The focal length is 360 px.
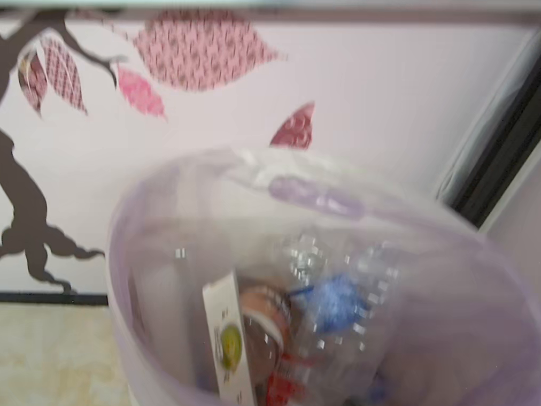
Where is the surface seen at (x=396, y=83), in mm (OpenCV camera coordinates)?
(136, -130, 482)

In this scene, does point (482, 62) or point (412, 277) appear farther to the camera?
point (482, 62)

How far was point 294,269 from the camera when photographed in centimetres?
39.8

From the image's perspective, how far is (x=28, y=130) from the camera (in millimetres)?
396

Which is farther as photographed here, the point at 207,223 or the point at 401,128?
the point at 401,128

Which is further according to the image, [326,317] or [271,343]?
[326,317]

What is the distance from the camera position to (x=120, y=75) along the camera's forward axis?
39.2 centimetres

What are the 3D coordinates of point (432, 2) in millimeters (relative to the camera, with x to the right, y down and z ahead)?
(140, -173, 394)

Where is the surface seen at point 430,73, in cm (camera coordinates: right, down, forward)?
(17.0, -13.8, 48.4)

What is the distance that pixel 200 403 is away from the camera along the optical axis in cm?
16.2

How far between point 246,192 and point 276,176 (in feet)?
0.106

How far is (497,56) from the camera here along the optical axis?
1.607 feet

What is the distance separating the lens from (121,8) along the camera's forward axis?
13.93 inches

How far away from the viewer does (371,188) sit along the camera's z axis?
338mm

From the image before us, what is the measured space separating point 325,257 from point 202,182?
138 mm

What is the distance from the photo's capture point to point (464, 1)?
402 millimetres

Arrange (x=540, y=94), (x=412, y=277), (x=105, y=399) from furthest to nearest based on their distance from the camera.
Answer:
(x=540, y=94) > (x=105, y=399) > (x=412, y=277)

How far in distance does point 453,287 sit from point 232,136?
288 millimetres

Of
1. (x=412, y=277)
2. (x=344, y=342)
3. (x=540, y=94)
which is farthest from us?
(x=540, y=94)

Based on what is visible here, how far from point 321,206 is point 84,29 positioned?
11.84 inches

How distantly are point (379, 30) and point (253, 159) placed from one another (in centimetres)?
20.5

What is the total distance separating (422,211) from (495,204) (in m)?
0.288

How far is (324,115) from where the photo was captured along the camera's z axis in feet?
1.599
